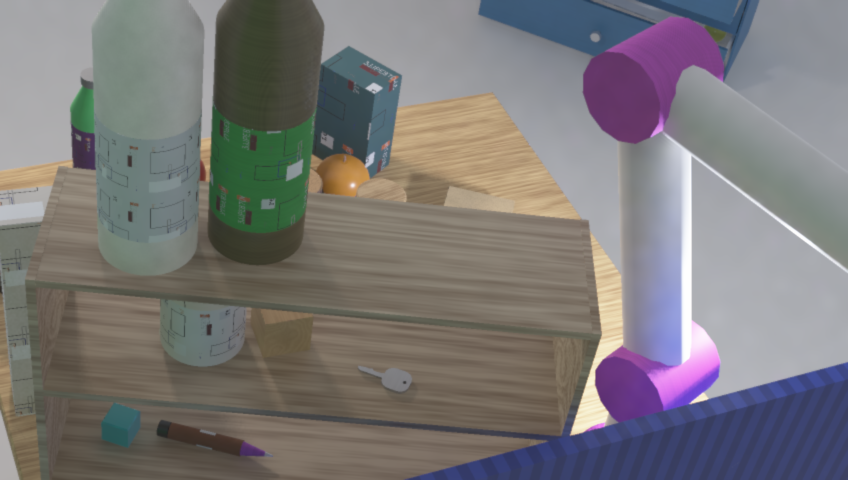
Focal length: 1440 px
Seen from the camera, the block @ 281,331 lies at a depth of 1.4 m.
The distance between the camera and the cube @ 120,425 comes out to 1.5 m.
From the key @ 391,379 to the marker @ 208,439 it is 0.2 m.
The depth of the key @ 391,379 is 1.4 m.
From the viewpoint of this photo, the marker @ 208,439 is 1.5 m away.
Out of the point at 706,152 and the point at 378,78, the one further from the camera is the point at 378,78.
